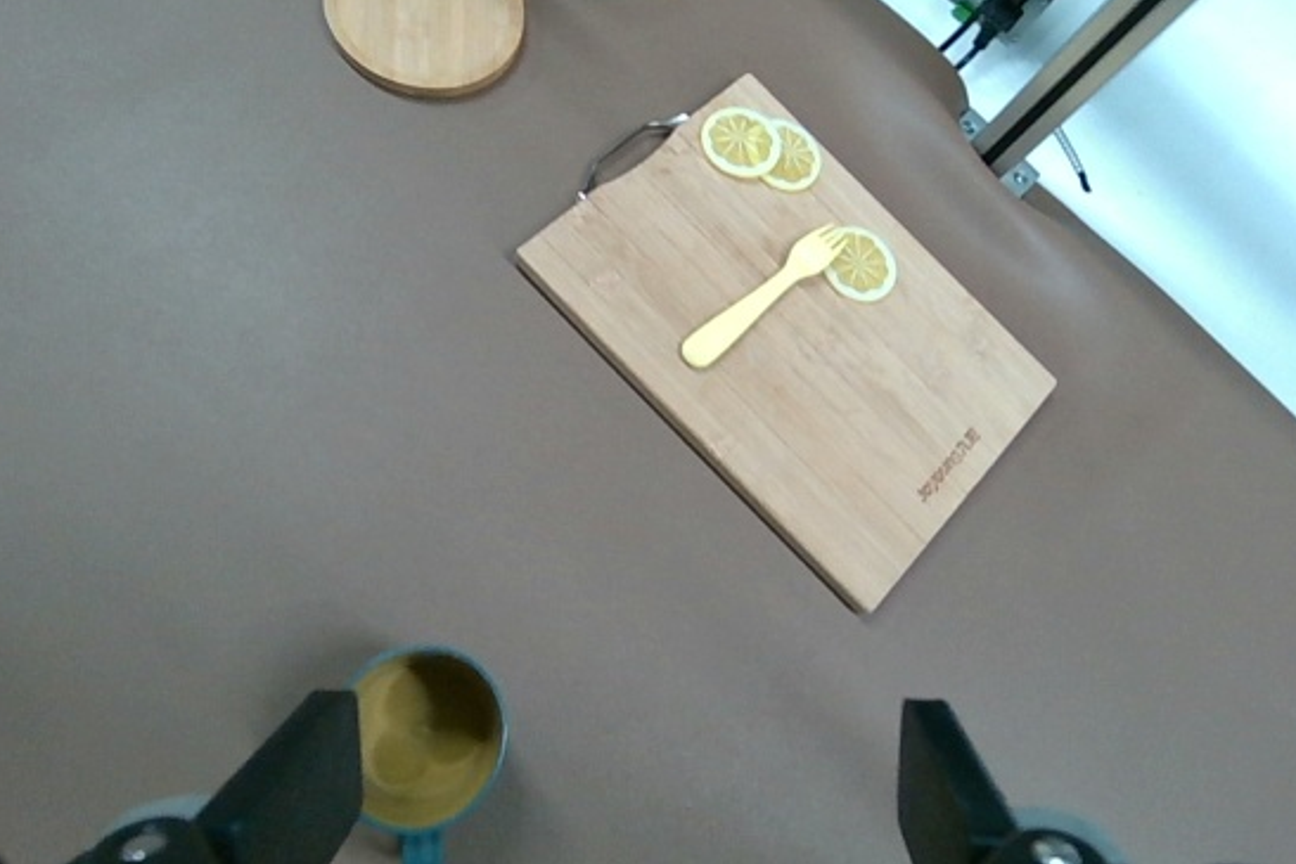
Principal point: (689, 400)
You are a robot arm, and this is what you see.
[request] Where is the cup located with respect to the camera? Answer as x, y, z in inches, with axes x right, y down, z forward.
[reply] [-5.3, 7.0, 18.5]
